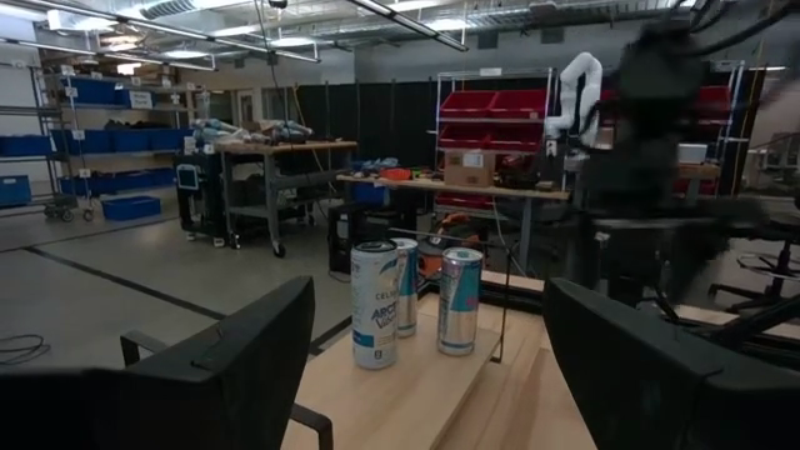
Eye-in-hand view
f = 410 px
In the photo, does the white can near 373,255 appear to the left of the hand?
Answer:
Yes
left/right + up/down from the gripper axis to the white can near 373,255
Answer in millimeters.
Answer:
Left 45 mm, down 131 mm
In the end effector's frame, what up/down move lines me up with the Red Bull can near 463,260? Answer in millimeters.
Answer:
Down 155 mm
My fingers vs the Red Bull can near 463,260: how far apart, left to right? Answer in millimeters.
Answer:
Right 64 mm
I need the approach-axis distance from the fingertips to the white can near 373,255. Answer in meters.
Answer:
Approximately 0.328 m
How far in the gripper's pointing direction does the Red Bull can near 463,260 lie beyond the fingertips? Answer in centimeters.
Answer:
Approximately 36.7 cm
